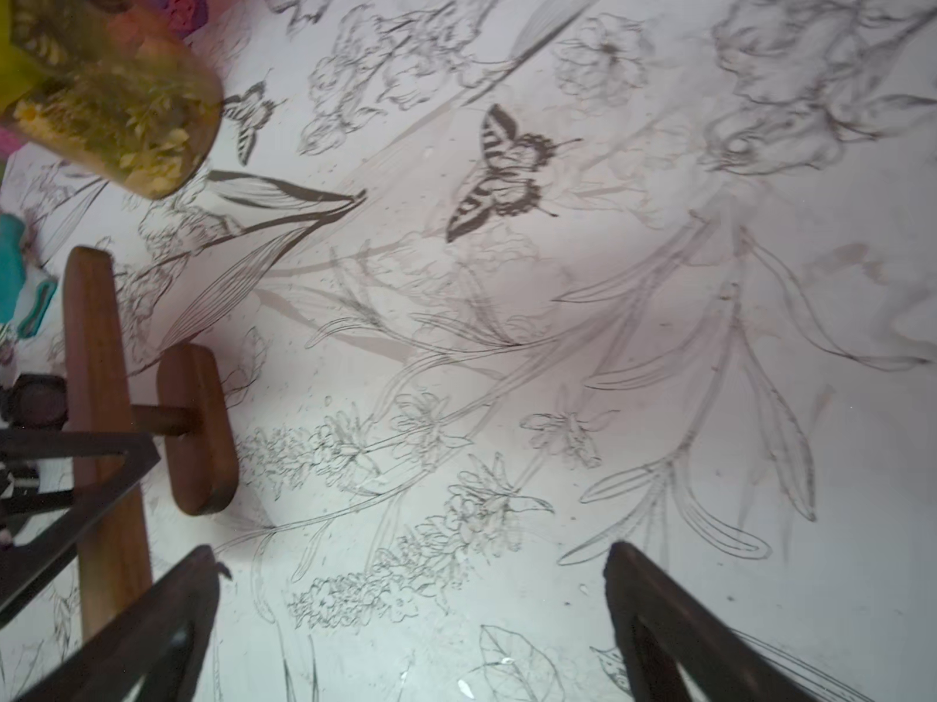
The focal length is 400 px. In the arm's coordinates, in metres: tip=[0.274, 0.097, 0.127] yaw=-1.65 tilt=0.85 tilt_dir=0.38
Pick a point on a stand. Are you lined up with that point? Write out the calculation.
Stand: pixel (102, 419)
Going straight down, the gripper lands at: (522, 514)
Error right in the picture ≈ -0.219 m
Error up in the picture ≈ 0.045 m
Picture right, in the arm's axes = (cos(yaw), sin(yaw)) = (cos(-1.65), sin(-1.65)) = (-0.079, -0.997)
Picture up, in the arm's axes = (-sin(yaw), cos(yaw)) = (0.997, -0.079)
Move = error right × picture right + error up × picture up = -0.219 × (-0.079, -0.997) + 0.045 × (0.997, -0.079) = (0.062, 0.215) m
Goal = tip + move = (0.274, 0.097) + (0.062, 0.215) = (0.336, 0.312) m
Distance to move = √(0.062² + 0.215²) = 0.224 m
Lined up (within 0.02 m)? 0.224 ≥ 0.02, so no
